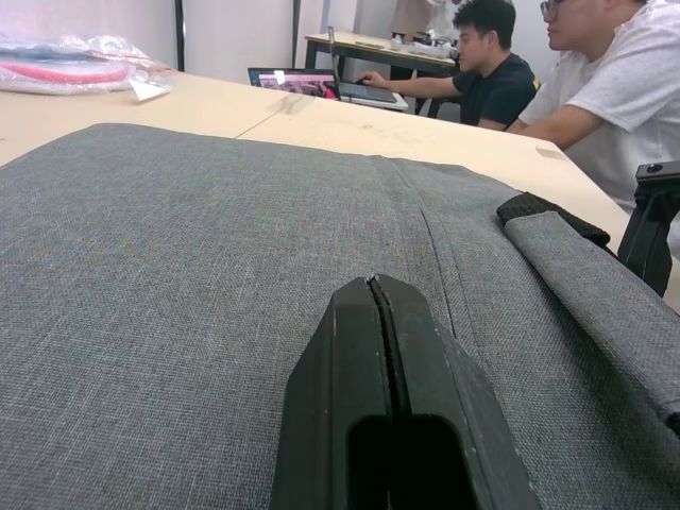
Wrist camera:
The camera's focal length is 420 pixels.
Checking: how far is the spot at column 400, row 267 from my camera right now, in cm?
14 cm.
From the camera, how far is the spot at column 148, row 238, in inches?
5 in.
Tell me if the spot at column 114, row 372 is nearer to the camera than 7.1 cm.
Nope.
